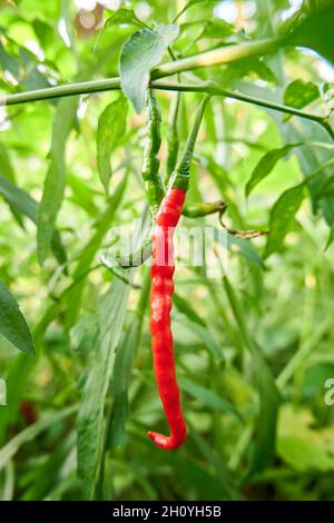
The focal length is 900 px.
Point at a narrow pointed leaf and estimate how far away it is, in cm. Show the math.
Pixel: (143, 60)
Opposite edges: (127, 96), (159, 26)
Apparent span = sqrt((159 - 127)^2 + (96 - 26)^2) = 77 px
True span: about 2.8 cm
Depth = focal length * true span / apparent span = 900 * 2.8 / 77 = 32.7 cm
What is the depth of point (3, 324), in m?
0.372
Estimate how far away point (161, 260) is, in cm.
36.0
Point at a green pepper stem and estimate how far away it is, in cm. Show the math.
Pixel: (188, 150)
Opposite edges: (177, 187), (206, 95)
Apparent span = sqrt((206 - 177)^2 + (187 - 95)^2) = 96 px
True span: about 3.9 cm
Depth = focal length * true span / apparent span = 900 * 3.9 / 96 = 36.6 cm
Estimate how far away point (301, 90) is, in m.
0.435
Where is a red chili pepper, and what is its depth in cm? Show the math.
Pixel: (165, 294)
Opposite edges: (161, 444), (205, 97)
Apparent span = sqrt((205 - 161)^2 + (444 - 97)^2) = 350 px
True span: about 14.0 cm
Depth = focal length * true span / apparent span = 900 * 14.0 / 350 = 36.0 cm
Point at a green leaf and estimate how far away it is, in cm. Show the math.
Pixel: (98, 386)
Opposite edges: (85, 495), (118, 279)
Apparent span = sqrt((118 - 85)^2 + (495 - 279)^2) = 219 px
True span: about 10.5 cm
Depth = focal length * true span / apparent span = 900 * 10.5 / 219 = 43.2 cm
